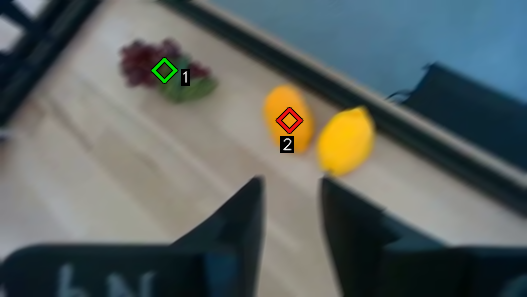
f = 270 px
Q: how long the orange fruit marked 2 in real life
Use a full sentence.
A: The actual length of the orange fruit marked 2 is close to 7.6 cm.
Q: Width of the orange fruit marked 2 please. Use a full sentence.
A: Measured across, the orange fruit marked 2 comes to 4.5 cm.
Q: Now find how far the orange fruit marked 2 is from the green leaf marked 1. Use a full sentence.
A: distance from the green leaf marked 1 to the orange fruit marked 2 is roughly 15.8 cm
